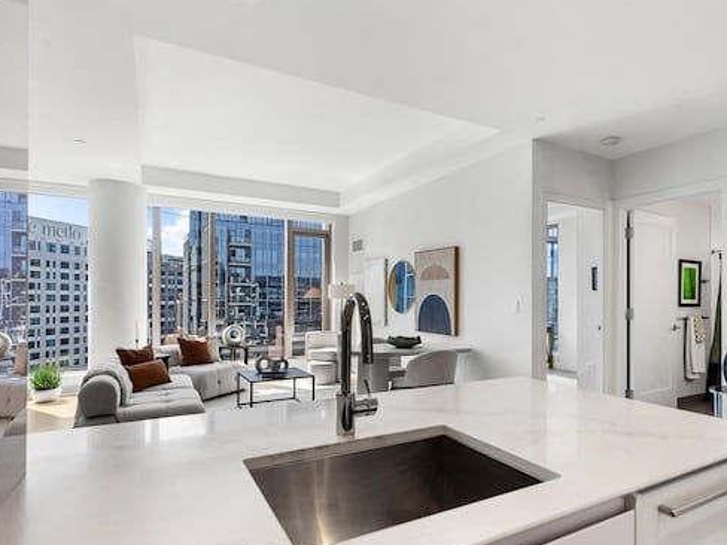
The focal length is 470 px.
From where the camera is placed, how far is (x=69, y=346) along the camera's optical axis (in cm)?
582

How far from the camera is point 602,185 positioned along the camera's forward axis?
14.0ft

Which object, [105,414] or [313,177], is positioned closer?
[105,414]

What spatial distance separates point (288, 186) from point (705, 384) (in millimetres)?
5847

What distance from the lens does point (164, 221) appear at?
23.0 feet

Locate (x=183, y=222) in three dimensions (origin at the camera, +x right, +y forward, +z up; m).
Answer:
(-2.63, 7.12, 0.73)

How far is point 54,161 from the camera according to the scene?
16.0 feet

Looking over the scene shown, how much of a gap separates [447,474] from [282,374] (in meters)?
3.67

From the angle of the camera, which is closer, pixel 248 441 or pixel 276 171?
pixel 248 441

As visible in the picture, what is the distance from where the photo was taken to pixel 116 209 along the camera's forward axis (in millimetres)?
5605

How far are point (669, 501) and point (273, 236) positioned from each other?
7.14 m

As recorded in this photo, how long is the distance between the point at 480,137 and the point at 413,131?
2.24 ft

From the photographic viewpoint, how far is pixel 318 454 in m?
1.09

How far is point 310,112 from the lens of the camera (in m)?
4.20

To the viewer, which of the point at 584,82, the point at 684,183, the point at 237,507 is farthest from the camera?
the point at 684,183

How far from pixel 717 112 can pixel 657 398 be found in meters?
2.71

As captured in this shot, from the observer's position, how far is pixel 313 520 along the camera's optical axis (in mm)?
1080

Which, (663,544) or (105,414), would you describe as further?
(105,414)

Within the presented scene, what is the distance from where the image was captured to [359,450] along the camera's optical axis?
3.78ft

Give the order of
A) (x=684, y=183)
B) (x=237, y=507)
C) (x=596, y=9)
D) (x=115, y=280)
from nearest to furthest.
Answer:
(x=237, y=507) < (x=596, y=9) < (x=684, y=183) < (x=115, y=280)

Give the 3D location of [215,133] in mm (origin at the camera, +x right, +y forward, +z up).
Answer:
(-1444, 4752, 1364)

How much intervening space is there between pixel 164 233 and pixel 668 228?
21.2 ft

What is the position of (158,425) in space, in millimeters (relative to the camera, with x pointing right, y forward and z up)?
(-557, 1306, -420)
